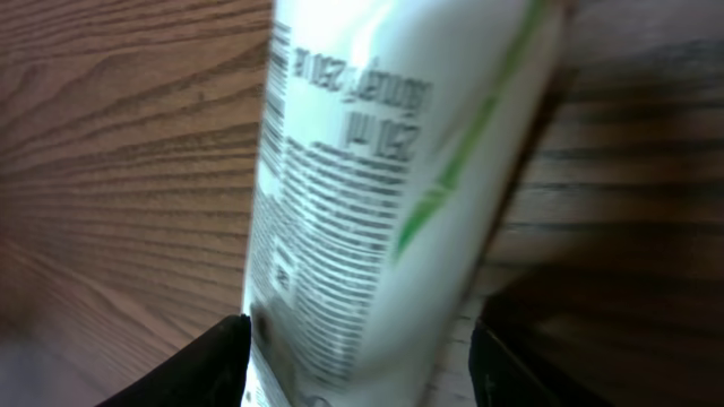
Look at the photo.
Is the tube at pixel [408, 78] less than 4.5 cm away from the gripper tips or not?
No
